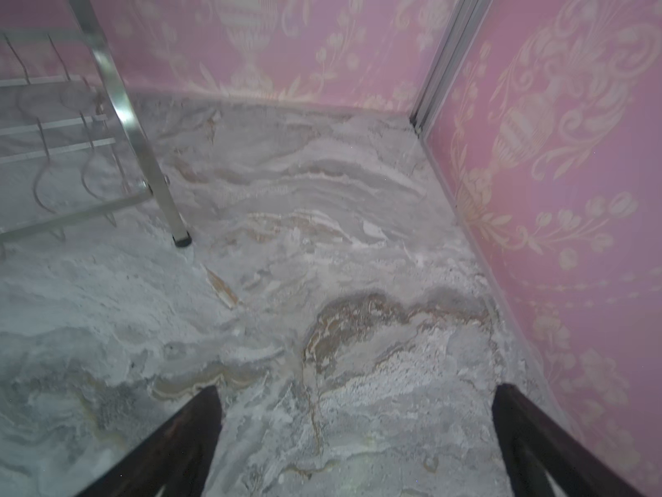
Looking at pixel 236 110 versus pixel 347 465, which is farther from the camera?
pixel 236 110

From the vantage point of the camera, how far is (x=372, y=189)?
15.90 inches

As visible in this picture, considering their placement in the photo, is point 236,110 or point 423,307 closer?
point 423,307

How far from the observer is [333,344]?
0.917 feet

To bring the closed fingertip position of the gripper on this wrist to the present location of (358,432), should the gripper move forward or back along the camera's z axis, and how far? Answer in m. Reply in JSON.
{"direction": "forward", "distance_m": 0.148}

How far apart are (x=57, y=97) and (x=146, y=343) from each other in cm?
35.4

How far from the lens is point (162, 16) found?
1.263 ft

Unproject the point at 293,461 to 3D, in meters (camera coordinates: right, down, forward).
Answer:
(-0.028, 0.158, 0.227)

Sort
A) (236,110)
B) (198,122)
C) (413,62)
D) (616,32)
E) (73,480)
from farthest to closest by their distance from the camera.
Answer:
(413,62) → (236,110) → (198,122) → (616,32) → (73,480)

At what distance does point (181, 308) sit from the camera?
277 millimetres

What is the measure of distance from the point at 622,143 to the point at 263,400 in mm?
409

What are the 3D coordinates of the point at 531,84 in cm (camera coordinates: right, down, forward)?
(26.2, -20.1, 33.7)

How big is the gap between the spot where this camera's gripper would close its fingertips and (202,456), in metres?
0.051

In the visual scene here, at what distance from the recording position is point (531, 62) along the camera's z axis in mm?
335

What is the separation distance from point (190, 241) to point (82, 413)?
152mm

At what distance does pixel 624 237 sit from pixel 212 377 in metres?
0.409

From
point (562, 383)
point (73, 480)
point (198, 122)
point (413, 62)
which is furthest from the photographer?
point (413, 62)

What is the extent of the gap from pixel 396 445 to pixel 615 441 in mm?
241

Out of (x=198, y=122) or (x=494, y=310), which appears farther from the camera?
(x=198, y=122)

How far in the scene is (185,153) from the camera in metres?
0.380

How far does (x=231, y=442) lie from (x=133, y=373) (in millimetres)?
96

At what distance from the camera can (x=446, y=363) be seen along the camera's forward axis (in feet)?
0.937

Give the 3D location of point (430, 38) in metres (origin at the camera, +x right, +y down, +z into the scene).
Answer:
(0.169, -0.331, 0.448)

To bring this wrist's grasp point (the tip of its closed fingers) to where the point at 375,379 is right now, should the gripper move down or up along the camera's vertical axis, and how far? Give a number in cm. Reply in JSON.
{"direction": "down", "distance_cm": 7.0}

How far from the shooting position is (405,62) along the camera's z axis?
18.71 inches

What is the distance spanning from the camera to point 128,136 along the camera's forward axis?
216mm

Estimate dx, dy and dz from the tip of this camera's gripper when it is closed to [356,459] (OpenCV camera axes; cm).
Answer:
(1.5, 11.5, 13.8)
